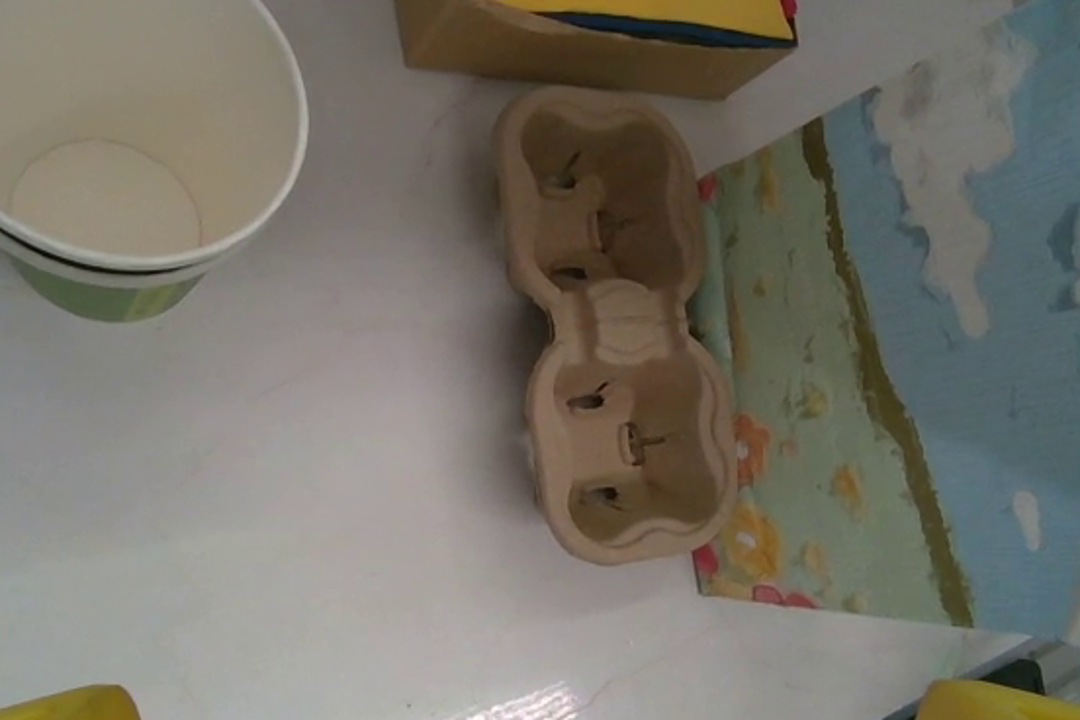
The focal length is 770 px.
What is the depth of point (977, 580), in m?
0.280
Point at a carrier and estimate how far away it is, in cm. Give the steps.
Position in the image: (621, 321)
Endpoints: (590, 92), (647, 558)
Size in the image = √((647 − 590)² + (558 − 92)²) = 469 px
Actual size ≈ 21.0 cm
Distance from the camera = focal length × actual size ÷ size in the image = 770 × 21.0 ÷ 469 = 34.5 cm
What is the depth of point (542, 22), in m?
0.333
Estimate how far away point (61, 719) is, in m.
0.081
